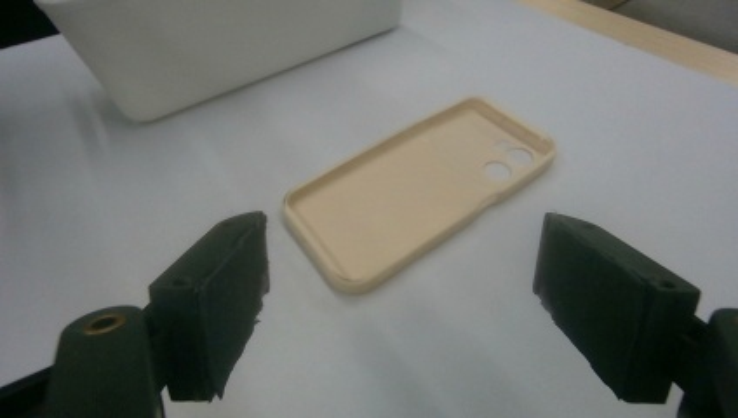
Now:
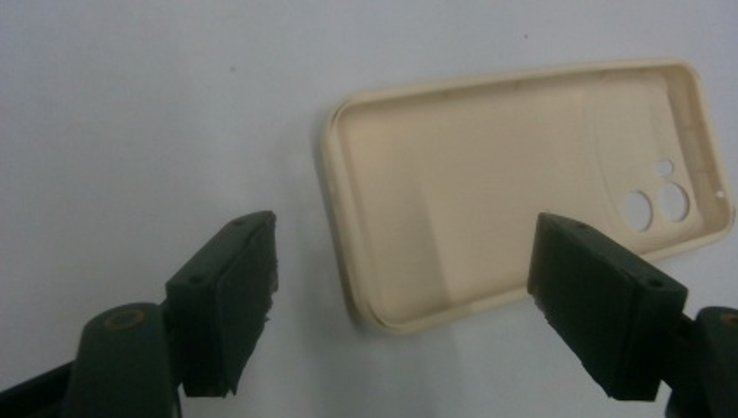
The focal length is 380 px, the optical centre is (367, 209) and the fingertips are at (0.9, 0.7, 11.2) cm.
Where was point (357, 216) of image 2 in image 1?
[319, 244]
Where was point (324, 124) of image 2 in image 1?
[281, 208]
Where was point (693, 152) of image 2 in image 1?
[514, 130]
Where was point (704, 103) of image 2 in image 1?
[498, 106]
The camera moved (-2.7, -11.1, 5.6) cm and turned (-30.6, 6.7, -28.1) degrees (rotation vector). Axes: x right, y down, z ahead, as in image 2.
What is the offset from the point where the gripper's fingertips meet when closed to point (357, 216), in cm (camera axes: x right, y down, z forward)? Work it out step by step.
In image 1: (319, 244)
Lens distortion: small
Without the rotation = (319, 244) rotated by (30.6, -6.7, 28.1) degrees = (307, -9)
Disparity in y = -9 - 216 = -225 px
Pixels from centre = -9 - 209 = -218 px
Depth = (focal length × move down - pixels from centre × move ahead) / disparity = (380 × (-11.1) - (-218) × 5.6) / (-225) = (-4218 - (-1220.8)) / (-225) = -2997.2 / (-225) = 13.3 cm
Right of the camera = (x - centre x) × depth / focal length = (357 - 367) × 13.3 / 380 = -0.3 cm
Down from the camera = (y - centre y) × depth / focal length = (216 - 209) × 13.3 / 380 = 0.2 cm
From the fingertips = (right, down, depth) - fingertips = (-0.3, 0.2, 13.3) - (0.9, 0.7, 11.2) = (-1.2, -0.5, 2.1) cm
Would closing now pinch that exact spot? no
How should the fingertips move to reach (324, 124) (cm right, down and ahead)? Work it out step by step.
In image 1: (281, 208)
Lens distortion: small
Without the rotation = (281, 208) rotated by (30.6, -6.7, 28.1) degrees = (282, -80)
Disparity in y = -80 - 124 = -204 px
Pixels from centre = -80 - 209 = -289 px
Depth = (focal length × move down - pixels from centre × move ahead) / disparity = (380 × (-11.1) - (-289) × 5.6) / (-204) = (-4218 - (-1618.4)) / (-204) = -2599.6 / (-204) = 12.7 cm
Right of the camera = (x - centre x) × depth / focal length = (324 - 367) × 12.7 / 380 = -1.4 cm
Down from the camera = (y - centre y) × depth / focal length = (124 - 209) × 12.7 / 380 = -2.8 cm
From the fingertips = (right, down, depth) - fingertips = (-1.4, -2.8, 12.7) - (0.9, 0.7, 11.2) = (-2.3, -3.5, 1.5) cm
Would closing now pinch that exact spot? no
